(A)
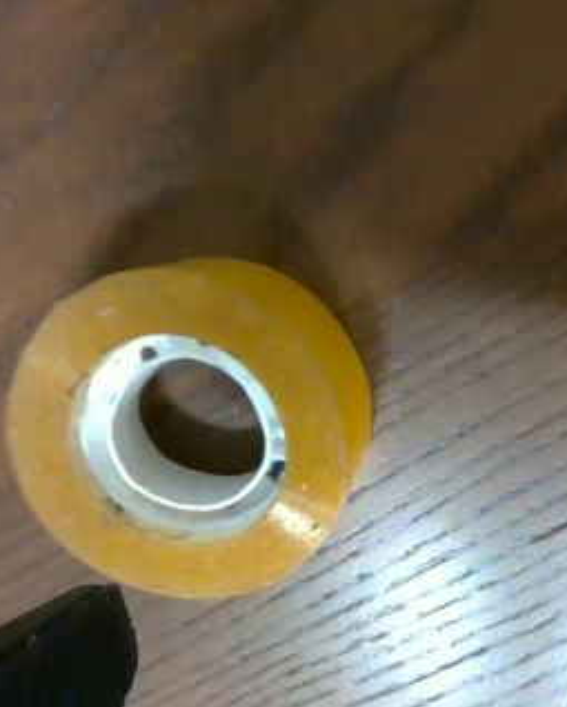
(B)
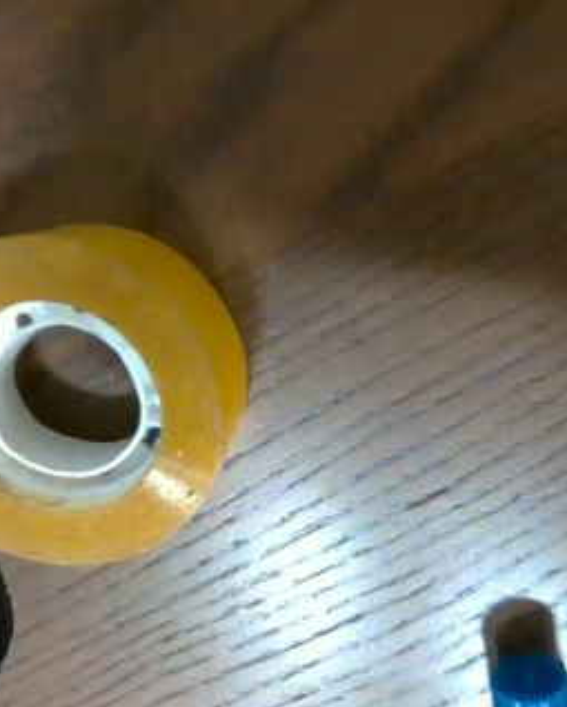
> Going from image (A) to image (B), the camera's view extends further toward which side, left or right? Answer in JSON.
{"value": "right"}
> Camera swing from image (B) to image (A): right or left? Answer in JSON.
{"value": "left"}
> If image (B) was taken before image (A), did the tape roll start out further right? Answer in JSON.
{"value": "no"}
